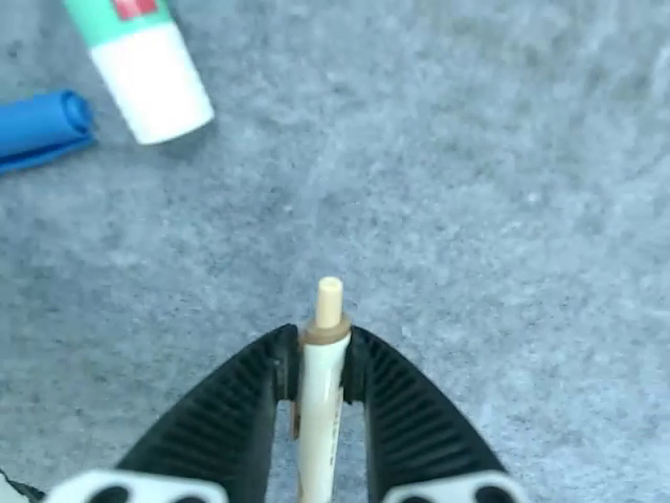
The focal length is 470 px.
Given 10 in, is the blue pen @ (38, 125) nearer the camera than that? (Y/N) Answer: Y.
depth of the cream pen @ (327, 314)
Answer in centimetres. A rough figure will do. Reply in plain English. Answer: Relative to the camera, the cream pen @ (327, 314) sits at a depth of 12 cm.
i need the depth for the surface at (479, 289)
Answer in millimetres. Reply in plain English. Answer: The camera is separated from the surface at (479, 289) by 155 mm.
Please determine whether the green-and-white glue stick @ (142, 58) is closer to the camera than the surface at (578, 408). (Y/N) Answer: Y.
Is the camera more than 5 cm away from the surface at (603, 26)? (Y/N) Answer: Y.
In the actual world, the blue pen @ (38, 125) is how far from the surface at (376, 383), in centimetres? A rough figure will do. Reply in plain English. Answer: The blue pen @ (38, 125) and the surface at (376, 383) sit about 11 cm from each other.
